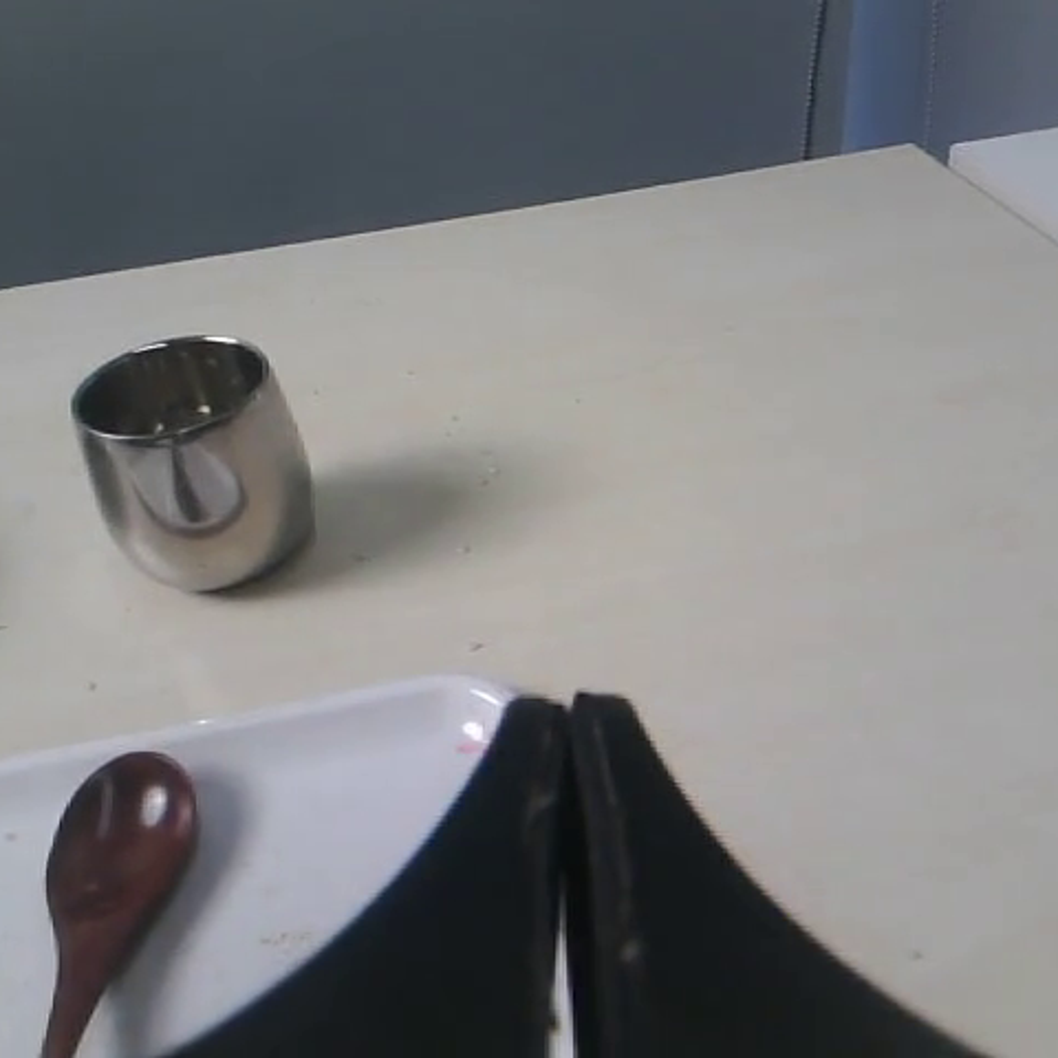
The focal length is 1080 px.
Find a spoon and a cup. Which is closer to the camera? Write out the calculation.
Spoon: pixel (111, 862), depth ≈ 29.4 cm
Cup: pixel (197, 459), depth ≈ 35.9 cm
Comparison: 29.4 < 35.9
Answer: spoon
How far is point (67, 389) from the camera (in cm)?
52.7
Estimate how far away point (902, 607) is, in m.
0.354
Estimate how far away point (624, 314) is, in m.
0.525
